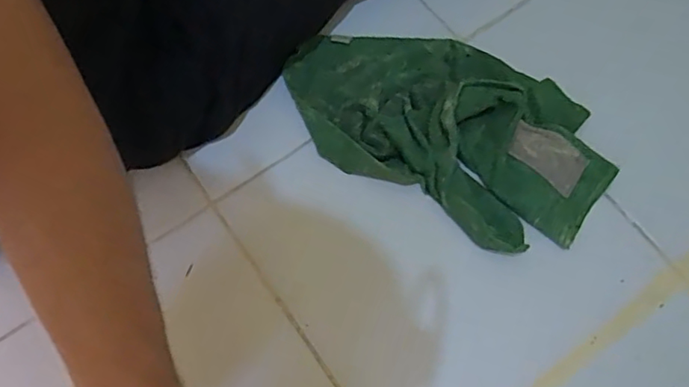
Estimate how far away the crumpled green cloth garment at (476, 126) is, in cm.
53.6
